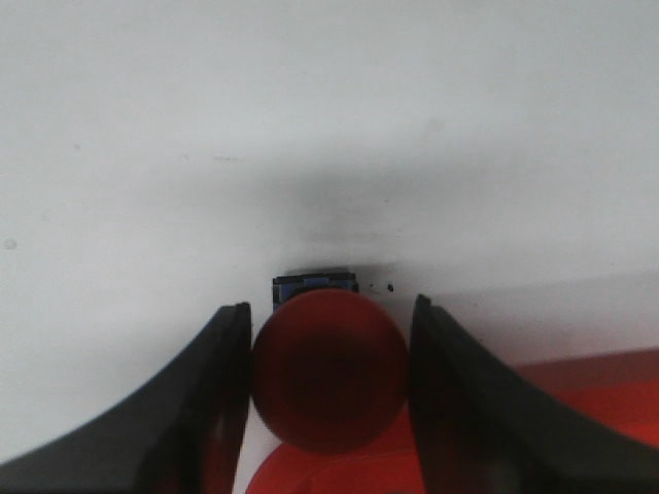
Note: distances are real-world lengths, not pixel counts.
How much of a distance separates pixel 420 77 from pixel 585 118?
0.068 meters

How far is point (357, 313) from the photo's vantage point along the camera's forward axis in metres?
0.116

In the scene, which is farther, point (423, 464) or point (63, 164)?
point (63, 164)

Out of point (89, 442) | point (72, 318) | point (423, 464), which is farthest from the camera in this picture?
point (72, 318)

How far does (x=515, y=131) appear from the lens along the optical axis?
20.2 cm

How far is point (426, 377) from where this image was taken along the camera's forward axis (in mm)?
106

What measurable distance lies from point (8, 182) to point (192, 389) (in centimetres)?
15.4

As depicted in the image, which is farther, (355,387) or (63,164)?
(63,164)

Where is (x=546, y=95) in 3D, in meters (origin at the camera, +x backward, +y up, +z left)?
(-0.203, 0.051, -0.086)

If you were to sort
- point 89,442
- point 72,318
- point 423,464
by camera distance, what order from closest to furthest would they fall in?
point 89,442 < point 423,464 < point 72,318

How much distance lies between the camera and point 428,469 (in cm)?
10.4

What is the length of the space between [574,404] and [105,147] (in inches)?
7.43

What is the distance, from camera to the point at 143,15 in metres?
0.196

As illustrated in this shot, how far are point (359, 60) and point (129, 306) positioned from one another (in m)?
0.130

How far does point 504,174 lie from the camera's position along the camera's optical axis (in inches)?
7.89

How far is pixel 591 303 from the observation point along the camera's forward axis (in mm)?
197

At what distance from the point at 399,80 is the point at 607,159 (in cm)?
8.8

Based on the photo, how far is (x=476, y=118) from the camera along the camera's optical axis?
0.201 metres

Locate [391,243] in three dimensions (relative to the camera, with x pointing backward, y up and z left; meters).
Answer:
(-0.197, -0.008, -0.024)

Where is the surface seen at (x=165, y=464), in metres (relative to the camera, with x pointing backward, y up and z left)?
(-0.065, -0.031, 0.021)

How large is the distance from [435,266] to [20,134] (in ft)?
0.544

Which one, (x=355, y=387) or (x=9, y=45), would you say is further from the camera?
(x=9, y=45)

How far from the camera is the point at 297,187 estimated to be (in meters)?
0.197
